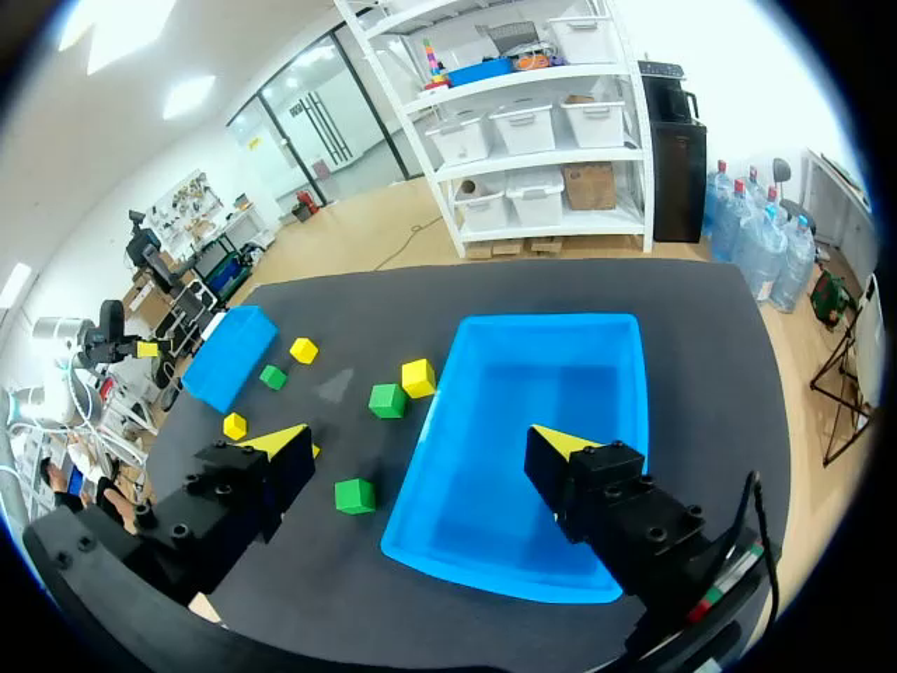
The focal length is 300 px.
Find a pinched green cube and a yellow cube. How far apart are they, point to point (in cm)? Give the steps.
Pinched green cube: at (272, 377), depth ≈ 44.0 cm
Yellow cube: at (418, 377), depth ≈ 32.3 cm
Gap in the image plane ≈ 25.1 cm
Depth gap = 44.0 - 32.3 = 11.7 cm
Distance = √(gap in the image plane² + depth gap²) = √(25.1² + 11.7²) = 27.7 cm
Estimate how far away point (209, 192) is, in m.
3.340
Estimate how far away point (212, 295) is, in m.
3.082
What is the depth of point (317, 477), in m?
0.313
